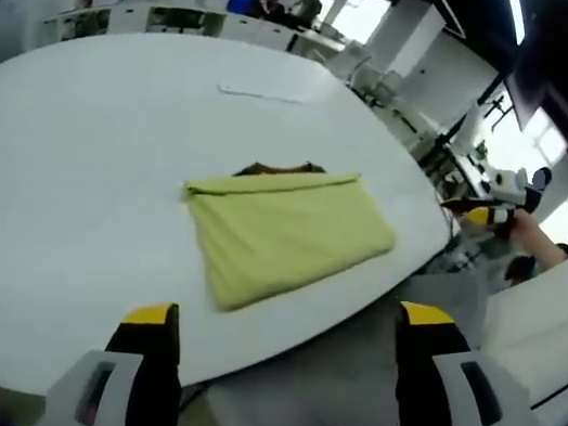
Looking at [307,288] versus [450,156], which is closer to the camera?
[307,288]

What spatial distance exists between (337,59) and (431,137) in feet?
4.281

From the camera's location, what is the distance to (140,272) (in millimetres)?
225

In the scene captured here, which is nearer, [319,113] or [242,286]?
[242,286]

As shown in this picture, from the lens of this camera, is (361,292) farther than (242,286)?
Yes

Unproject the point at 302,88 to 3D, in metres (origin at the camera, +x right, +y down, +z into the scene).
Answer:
(0.069, -0.458, 0.757)

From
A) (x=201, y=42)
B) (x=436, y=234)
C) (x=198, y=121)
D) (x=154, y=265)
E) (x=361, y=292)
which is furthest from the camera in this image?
(x=201, y=42)

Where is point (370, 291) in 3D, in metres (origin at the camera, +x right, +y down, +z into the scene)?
(0.143, 0.130, 0.350)

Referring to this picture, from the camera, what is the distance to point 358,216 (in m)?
0.429

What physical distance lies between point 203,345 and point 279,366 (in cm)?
9.5

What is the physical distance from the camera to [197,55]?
24.60 inches

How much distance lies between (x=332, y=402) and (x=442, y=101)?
5167mm

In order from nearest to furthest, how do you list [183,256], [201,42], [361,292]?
[183,256], [361,292], [201,42]

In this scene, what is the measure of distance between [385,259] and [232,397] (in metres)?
0.354

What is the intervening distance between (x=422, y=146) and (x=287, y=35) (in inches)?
76.31

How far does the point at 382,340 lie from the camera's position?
30.2 centimetres

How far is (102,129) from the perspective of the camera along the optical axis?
304mm

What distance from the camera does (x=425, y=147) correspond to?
6.769ft

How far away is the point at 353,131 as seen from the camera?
0.697m

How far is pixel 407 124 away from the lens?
4.284m

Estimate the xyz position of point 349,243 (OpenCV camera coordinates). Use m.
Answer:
(0.111, 0.052, 0.378)

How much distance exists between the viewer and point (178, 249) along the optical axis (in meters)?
0.263

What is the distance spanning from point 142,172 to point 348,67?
2623 millimetres
